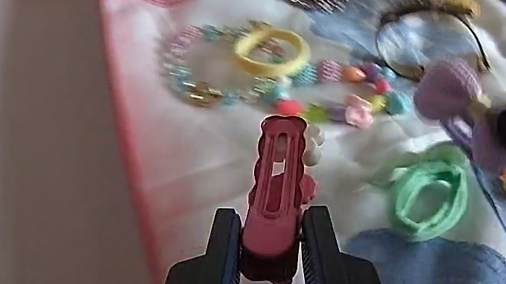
In a y-up frame laid over the photo, is the y component of the offset vector from the bow toward the pink hair clip negative or positive? -> negative
Sweeping across the picture rightward, which of the bow or the pink hair clip gets touched last? -> the bow
In the camera image, is it false that the pink hair clip isn't on the bow's left? -> yes
